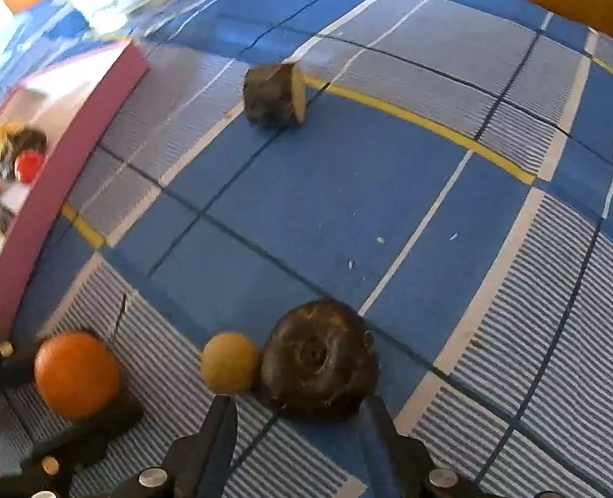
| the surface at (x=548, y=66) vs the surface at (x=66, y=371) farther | surface at (x=548, y=66) |
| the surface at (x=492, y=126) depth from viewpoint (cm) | 18.4 |
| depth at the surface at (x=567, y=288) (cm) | 13.9 |
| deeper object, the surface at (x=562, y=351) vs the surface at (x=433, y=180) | surface at (x=433, y=180) |
